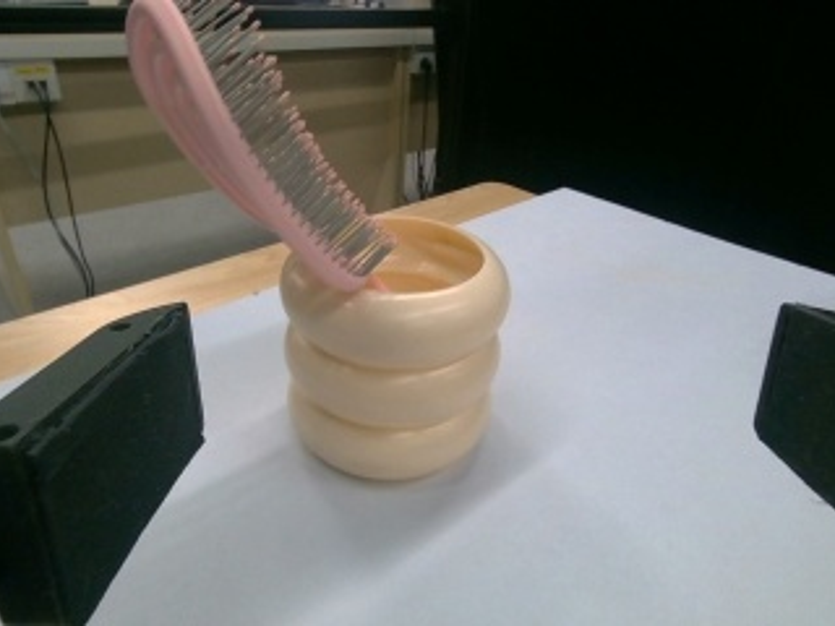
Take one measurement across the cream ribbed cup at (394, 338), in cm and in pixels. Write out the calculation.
Physical span ≈ 12.8 cm
Edge pixels: (394, 215), (394, 478)
Apparent span = 478 - 215 = 263 px
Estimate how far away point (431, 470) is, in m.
0.271
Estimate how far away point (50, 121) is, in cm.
125.4
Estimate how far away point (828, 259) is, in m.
1.033
